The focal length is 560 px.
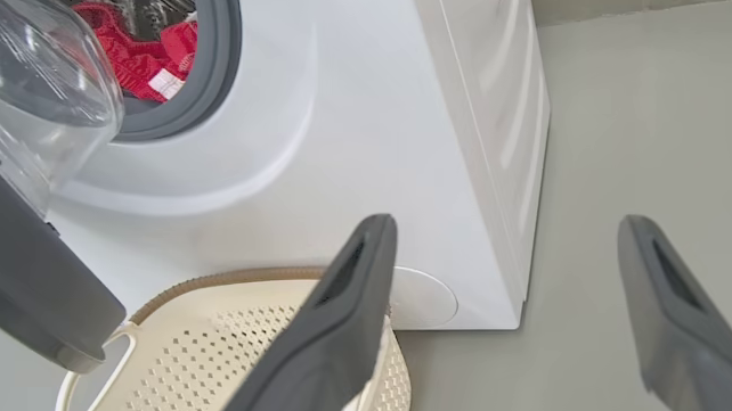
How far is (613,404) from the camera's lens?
494mm

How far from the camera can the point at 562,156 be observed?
2.570ft

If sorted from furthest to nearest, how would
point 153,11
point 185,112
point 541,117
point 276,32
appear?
1. point 541,117
2. point 153,11
3. point 185,112
4. point 276,32

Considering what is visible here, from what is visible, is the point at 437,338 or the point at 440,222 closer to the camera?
the point at 440,222

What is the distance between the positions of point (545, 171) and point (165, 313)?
50.4 centimetres

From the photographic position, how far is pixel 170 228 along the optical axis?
1.997ft

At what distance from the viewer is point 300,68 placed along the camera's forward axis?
440mm

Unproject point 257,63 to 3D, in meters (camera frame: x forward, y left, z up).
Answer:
(0.455, 0.082, 0.110)

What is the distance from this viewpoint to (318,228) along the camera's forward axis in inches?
21.32

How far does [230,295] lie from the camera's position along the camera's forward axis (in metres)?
0.633

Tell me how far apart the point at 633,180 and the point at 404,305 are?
359mm

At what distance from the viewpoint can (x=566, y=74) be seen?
0.952 metres

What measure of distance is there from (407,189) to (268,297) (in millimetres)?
227

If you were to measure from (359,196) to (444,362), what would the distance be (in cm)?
22.8

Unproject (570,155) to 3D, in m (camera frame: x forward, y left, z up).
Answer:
(0.781, -0.297, 0.073)

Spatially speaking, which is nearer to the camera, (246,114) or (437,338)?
(246,114)

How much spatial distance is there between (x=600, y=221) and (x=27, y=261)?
23.04 inches

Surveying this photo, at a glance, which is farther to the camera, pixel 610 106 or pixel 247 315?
pixel 610 106

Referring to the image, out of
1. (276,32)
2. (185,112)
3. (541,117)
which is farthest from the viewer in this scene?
(541,117)

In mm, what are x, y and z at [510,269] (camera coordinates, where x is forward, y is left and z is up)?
(543, -142, -65)

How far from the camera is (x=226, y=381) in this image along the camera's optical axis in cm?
69.2

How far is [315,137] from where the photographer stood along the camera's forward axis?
1.522 ft

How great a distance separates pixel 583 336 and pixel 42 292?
1.543ft
